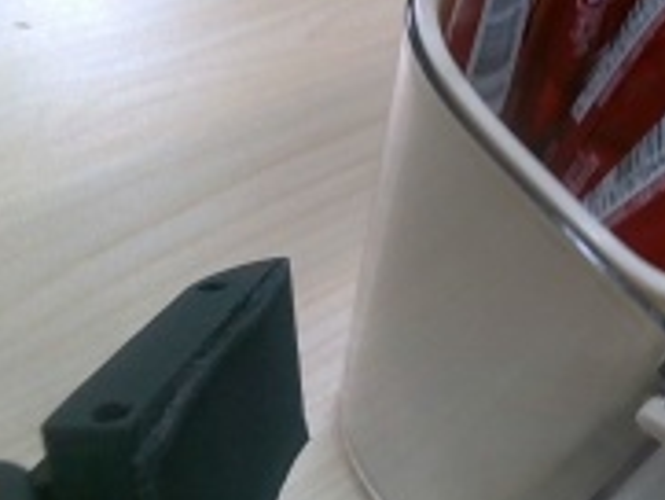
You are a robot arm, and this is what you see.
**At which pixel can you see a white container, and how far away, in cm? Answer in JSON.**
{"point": [505, 329], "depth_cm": 12.3}

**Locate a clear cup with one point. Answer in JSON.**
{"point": null}

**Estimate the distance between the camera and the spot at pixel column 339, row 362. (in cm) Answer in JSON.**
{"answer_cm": 23.8}

